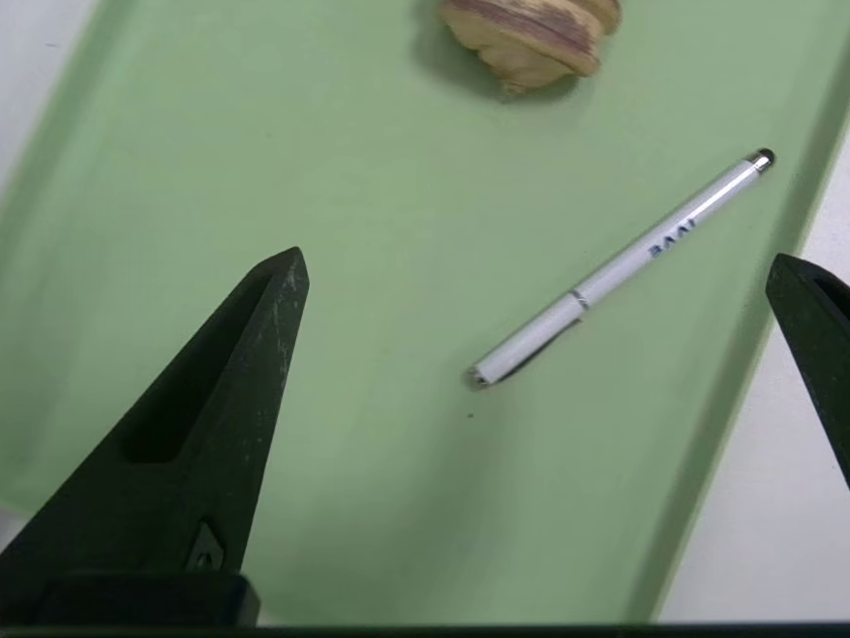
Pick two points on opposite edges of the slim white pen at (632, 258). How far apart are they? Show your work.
Actual span ≈ 14.0 cm
Opposite edges: (473, 384), (770, 150)
Apparent span = √((770 - 473)² + (384 - 150)²) = 378 px
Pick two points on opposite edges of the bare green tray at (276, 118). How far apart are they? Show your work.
Actual span ≈ 27.1 cm
Opposite edges: (64, 77), (760, 345)
Apparent span = √((760 - 64)² + (345 - 77)²) = 746 px
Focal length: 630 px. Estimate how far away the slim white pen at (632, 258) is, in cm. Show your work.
Distance = focal length × actual span / apparent span = 630 × 14.0 / 378 = 23.3 cm
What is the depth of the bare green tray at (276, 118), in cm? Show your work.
Distance = focal length × actual span / apparent span = 630 × 27.1 / 746 = 22.9 cm
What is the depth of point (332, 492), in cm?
22.4
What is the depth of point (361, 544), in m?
0.223
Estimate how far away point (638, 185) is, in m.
0.234
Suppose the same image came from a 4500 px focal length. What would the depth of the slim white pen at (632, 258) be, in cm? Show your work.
Distance = focal length × actual span / apparent span = 4500 × 14.0 / 378 = 166.7 cm
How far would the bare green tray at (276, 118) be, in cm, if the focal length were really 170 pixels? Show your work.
Distance = focal length × actual span / apparent span = 170 × 27.1 / 746 = 6.2 cm
